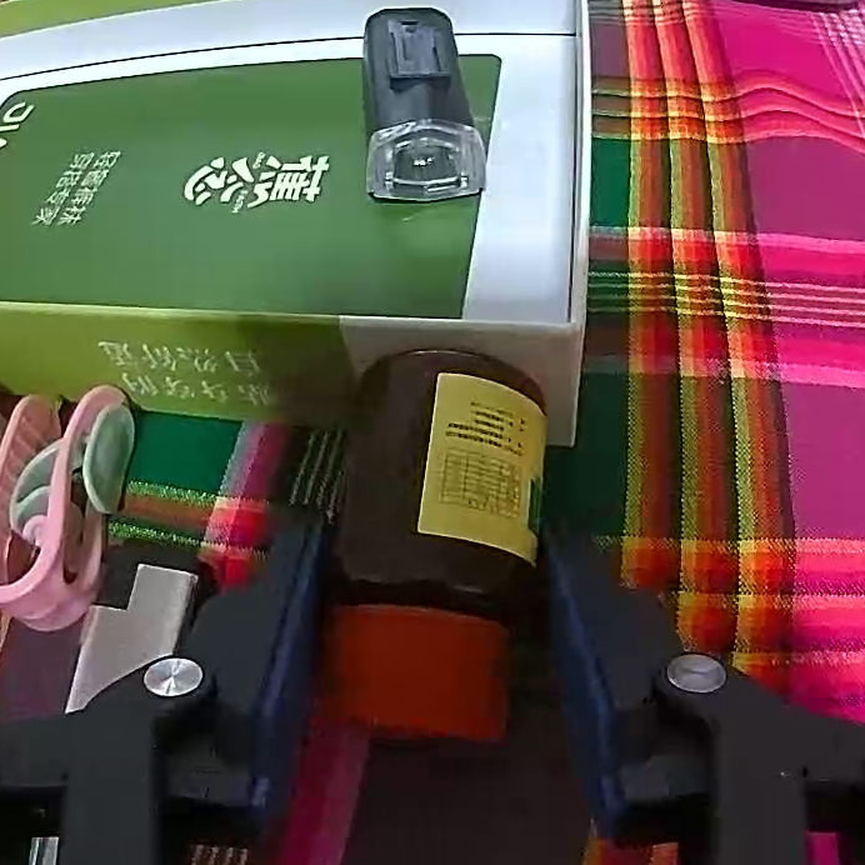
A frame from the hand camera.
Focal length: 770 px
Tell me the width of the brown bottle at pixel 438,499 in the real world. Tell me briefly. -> My estimate is 1 inch.
